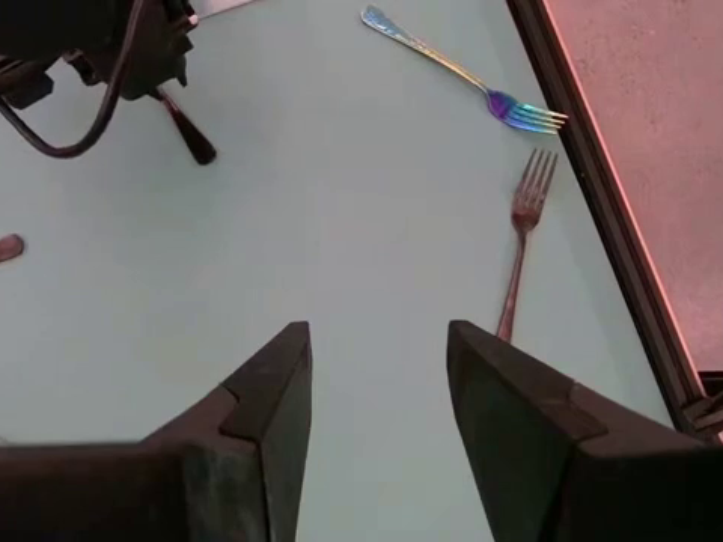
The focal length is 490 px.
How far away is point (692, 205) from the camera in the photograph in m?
1.36

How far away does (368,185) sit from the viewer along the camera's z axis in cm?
41.7

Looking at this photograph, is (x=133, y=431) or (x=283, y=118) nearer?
(x=133, y=431)

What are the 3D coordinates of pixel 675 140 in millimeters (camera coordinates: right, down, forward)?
(862, -359, 1395)

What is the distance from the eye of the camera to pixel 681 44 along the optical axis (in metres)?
1.46

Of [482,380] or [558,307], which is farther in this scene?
[558,307]

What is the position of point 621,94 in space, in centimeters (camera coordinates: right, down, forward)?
(72.5, -49.6, 141.0)

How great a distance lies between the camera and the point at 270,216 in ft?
1.33

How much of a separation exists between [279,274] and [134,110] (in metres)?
0.20

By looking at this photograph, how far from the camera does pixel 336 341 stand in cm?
38.9

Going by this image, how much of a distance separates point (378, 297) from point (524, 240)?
0.430 feet

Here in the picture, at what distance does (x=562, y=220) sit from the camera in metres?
0.42

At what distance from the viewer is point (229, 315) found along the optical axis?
0.39 m

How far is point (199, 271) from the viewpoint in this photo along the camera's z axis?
1.282 ft

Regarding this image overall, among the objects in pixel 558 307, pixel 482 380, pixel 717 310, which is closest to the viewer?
pixel 482 380

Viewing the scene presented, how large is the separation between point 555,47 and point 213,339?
1.266ft

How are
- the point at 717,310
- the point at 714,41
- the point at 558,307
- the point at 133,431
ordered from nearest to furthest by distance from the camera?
the point at 133,431 < the point at 558,307 < the point at 717,310 < the point at 714,41

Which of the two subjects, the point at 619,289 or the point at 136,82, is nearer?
the point at 136,82

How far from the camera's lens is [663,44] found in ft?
4.77

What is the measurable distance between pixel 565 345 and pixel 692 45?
149.8cm

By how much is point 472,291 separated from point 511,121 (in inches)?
6.09

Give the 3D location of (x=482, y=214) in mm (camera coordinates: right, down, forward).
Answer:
(101, -48, 419)

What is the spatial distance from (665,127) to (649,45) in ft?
0.84
